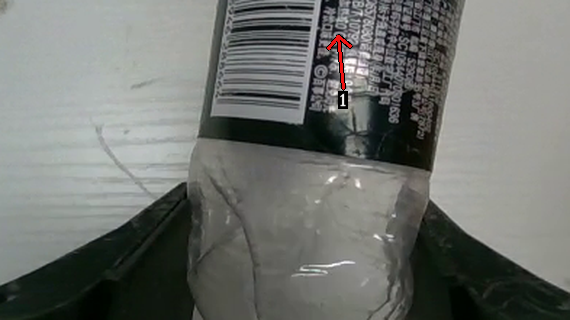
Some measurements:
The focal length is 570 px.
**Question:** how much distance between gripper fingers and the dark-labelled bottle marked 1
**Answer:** 5.6 cm.

